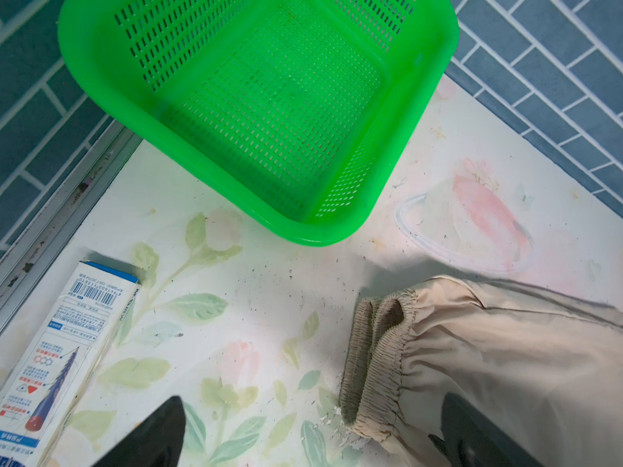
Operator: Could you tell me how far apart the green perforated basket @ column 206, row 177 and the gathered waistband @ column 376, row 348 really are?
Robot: 220 mm
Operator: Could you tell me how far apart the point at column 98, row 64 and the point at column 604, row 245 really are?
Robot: 832 mm
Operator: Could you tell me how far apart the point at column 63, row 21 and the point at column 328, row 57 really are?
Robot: 294 mm
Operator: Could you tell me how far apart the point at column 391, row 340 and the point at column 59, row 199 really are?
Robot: 367 mm
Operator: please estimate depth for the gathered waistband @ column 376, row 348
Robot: 266 mm
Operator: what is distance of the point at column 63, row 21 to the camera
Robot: 195 mm
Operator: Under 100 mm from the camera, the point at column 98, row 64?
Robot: No
